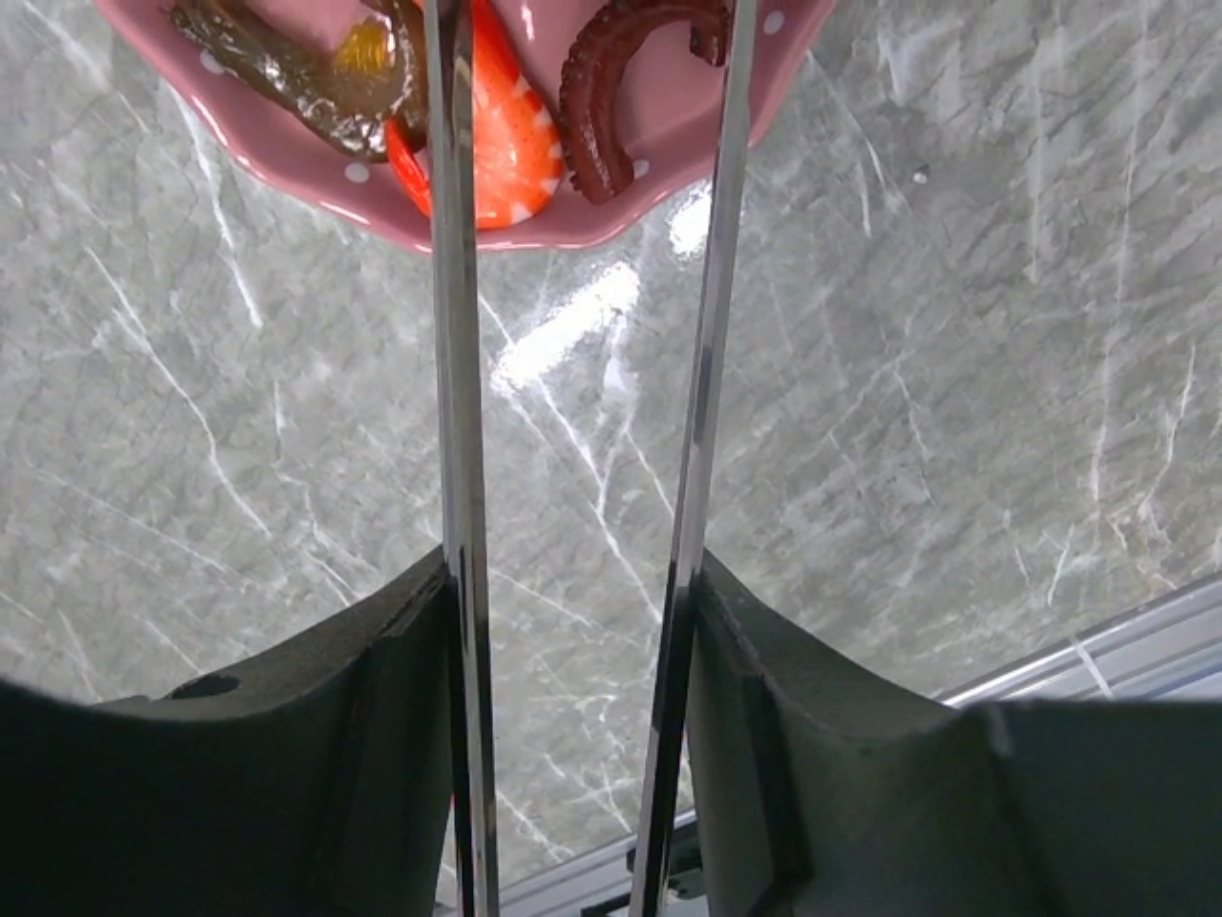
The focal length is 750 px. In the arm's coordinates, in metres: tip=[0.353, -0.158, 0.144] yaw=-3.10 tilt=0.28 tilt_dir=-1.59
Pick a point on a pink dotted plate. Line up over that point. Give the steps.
Pink dotted plate: at (669, 104)
Going straight down, the gripper lands at: (589, 296)
Gap right in the picture ≈ 0.024 m
Gap up in the picture ≈ 0.063 m
Picture right, in the arm's axes = (cos(yaw), sin(yaw)) = (cos(-3.10), sin(-3.10)) = (-0.999, -0.042)
Picture up, in the arm's axes = (-sin(yaw), cos(yaw)) = (0.042, -0.999)
Move = gap right × picture right + gap up × picture up = 0.024 × (-0.999, -0.042) + 0.063 × (0.042, -0.999) = (-0.021, -0.064) m
Goal = tip + move = (0.353, -0.158) + (-0.021, -0.064) = (0.332, -0.222) m
Distance to move = √((-0.021)² + (-0.064)²) = 0.067 m
Lined up already (within 0.02 m)? 0.067 ≥ 0.02, so no
